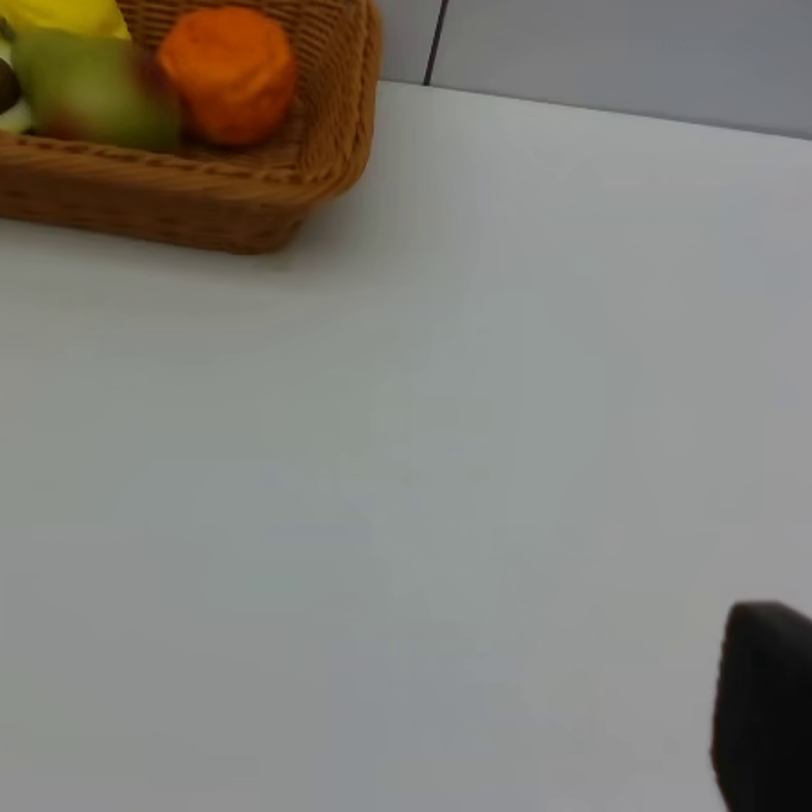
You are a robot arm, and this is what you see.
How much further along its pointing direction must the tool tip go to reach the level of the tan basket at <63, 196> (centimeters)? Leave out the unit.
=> 41.8
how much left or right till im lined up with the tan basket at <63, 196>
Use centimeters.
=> 9.7 left
